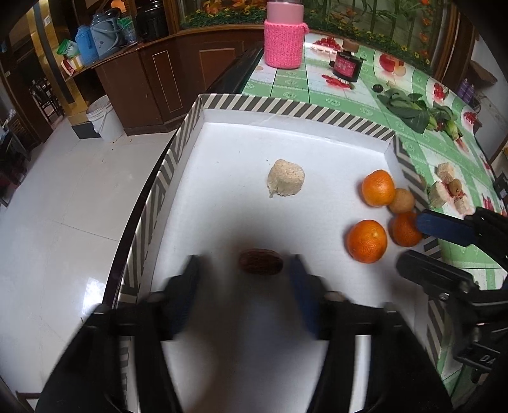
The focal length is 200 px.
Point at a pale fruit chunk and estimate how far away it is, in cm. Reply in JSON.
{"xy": [286, 177], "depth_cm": 14.4}
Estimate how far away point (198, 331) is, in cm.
10.7
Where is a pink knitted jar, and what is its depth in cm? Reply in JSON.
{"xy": [284, 56], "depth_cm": 28.1}
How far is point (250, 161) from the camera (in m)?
0.172
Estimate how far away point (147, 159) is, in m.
1.227
